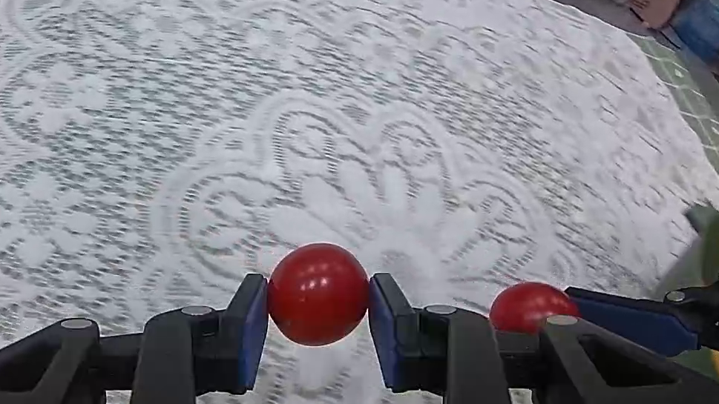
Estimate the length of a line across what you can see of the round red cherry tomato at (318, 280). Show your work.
True size ≈ 2.9 cm
Opposite edges: (318, 244), (318, 346)
Size in pixels = 346 − 244 = 102 px
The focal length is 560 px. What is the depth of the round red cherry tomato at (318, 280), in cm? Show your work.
Depth = focal length × true size ÷ size in pixels = 560 × 2.9 ÷ 102 = 15.9 cm
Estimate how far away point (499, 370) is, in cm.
8.0
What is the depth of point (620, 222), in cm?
37.2
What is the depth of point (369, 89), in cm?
36.0
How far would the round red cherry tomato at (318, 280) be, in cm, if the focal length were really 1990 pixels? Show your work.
Depth = focal length × true size ÷ size in pixels = 1990 × 2.9 ÷ 102 = 56.6 cm
